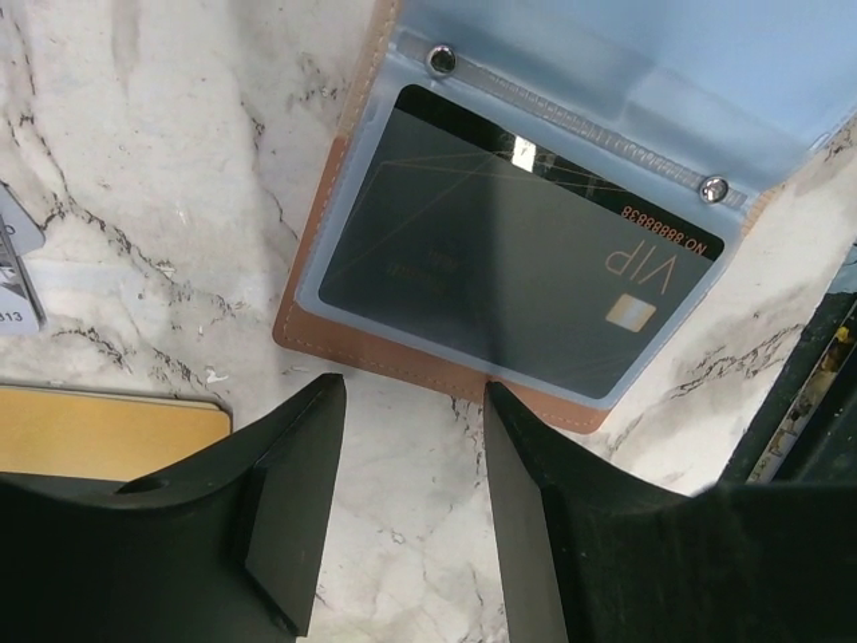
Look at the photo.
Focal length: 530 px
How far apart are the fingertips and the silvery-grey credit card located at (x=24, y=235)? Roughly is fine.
10 centimetres.

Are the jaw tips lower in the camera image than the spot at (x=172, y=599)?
No.

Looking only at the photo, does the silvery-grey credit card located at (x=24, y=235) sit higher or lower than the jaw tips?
Higher.

